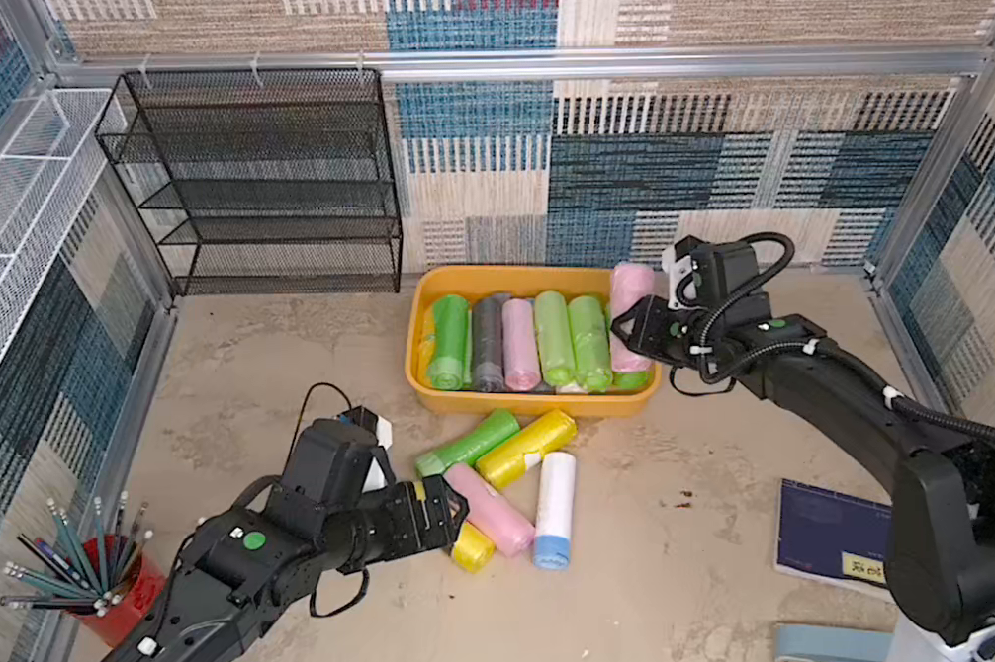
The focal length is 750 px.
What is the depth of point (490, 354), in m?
1.04
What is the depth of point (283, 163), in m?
1.10
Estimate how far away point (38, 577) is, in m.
0.77
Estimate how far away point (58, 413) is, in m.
0.97
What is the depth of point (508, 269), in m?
1.25
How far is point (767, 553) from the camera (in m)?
0.93
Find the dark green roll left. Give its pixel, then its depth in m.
(451, 312), 1.087 m
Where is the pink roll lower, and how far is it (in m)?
(521, 355), 1.037 m
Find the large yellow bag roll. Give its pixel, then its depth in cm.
(425, 318), 111.3 cm
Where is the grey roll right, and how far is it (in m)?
(489, 310), 1.079 m
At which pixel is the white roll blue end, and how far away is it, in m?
(552, 553), 0.896 m
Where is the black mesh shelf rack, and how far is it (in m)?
(245, 179), 1.116 m
